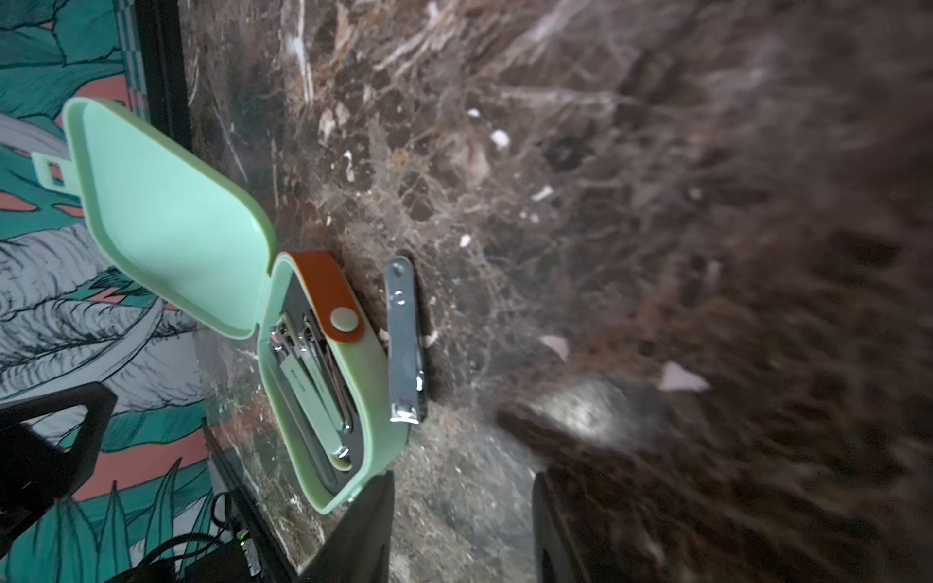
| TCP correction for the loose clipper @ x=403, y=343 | 23 mm left, then 18 mm up |
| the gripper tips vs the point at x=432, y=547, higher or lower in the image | higher |
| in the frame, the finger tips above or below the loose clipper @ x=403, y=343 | below |
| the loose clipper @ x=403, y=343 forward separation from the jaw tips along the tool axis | 41 mm |
